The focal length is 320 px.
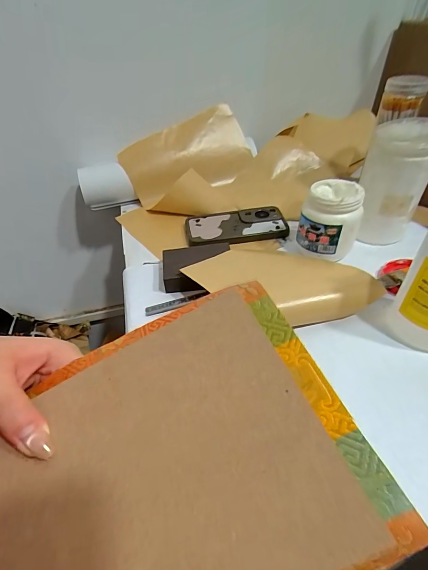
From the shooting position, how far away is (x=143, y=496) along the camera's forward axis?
131 millimetres

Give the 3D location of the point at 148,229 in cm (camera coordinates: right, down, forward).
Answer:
(-12.2, -9.9, 59.0)

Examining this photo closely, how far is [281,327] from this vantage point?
17.0 centimetres

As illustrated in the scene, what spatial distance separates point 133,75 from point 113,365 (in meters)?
0.421

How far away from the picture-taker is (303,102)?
80.6 cm

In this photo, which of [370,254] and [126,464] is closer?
[126,464]

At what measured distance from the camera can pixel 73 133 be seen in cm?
52.2

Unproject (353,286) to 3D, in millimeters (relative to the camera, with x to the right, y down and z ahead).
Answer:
(161, 4, 385)

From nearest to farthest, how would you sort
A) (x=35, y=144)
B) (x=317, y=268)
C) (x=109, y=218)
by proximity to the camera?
(x=317, y=268), (x=35, y=144), (x=109, y=218)

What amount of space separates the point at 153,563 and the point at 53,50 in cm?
44.1

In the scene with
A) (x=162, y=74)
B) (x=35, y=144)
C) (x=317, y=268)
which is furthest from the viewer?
(x=35, y=144)

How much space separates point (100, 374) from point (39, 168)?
550 millimetres

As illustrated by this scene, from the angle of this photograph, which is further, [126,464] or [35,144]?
[35,144]

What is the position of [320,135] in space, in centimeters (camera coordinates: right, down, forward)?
(20.1, -28.1, 65.2)

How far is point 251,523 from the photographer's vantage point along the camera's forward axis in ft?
0.378

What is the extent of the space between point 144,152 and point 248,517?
64.1 centimetres

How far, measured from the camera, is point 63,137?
20.70 inches

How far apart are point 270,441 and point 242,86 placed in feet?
2.103

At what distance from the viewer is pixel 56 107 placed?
1.483ft

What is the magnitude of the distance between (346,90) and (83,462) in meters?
0.936

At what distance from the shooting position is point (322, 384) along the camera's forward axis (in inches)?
5.74

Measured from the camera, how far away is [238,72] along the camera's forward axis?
1.855 feet

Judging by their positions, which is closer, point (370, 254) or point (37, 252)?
point (370, 254)
